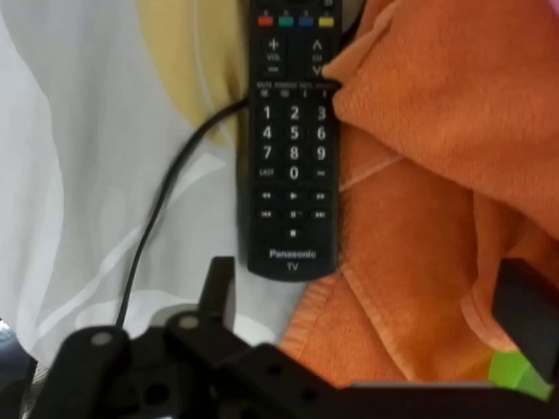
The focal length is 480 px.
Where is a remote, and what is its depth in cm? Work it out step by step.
Pixel: (291, 191)
Opposite edges: (249, 133), (338, 134)
Size in the image = sqrt((338 - 249)**2 + (134 - 133)**2) = 89 px
Physical size ~ 4.7 cm
Depth = focal length * physical size / size in the image = 480 * 4.7 / 89 = 25.3 cm
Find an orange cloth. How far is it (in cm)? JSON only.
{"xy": [513, 161], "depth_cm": 22.2}
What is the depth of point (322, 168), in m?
0.26
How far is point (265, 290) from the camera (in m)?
0.28
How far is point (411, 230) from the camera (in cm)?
26.7
